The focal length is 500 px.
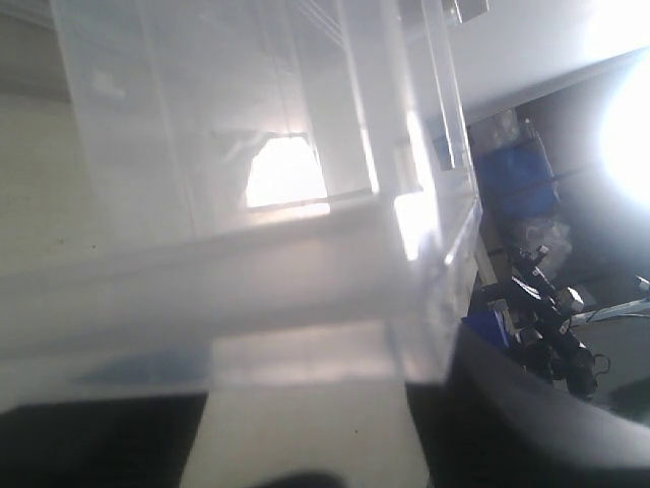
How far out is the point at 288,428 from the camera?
1.232 feet

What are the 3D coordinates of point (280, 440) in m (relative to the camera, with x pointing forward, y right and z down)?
(0.361, -0.030, 0.157)

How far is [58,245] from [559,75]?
2224mm

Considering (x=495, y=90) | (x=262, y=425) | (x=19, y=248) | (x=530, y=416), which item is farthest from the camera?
(x=495, y=90)

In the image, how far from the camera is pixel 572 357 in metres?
1.067

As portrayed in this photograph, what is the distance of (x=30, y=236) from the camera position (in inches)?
9.46

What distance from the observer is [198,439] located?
290 millimetres

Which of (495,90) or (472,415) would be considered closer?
(472,415)

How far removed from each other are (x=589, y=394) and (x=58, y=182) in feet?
3.762

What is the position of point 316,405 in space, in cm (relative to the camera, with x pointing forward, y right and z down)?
(42.5, -0.6, 15.6)

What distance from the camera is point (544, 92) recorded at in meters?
2.236

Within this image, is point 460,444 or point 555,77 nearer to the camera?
point 460,444

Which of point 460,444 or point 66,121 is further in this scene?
point 66,121

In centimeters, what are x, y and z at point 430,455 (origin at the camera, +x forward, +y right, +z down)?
(10.5, 2.2, 4.9)

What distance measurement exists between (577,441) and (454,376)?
0.103 ft

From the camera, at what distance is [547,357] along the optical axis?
1.074 meters

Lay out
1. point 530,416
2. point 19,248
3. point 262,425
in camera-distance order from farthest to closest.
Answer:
point 262,425
point 19,248
point 530,416

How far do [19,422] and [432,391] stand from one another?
0.242 feet

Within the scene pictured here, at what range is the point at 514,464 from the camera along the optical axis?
0.216 feet

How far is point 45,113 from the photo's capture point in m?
0.274

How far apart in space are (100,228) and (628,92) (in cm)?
266.1

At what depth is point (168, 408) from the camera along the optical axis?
0.293ft

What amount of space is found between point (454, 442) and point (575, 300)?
109.9cm
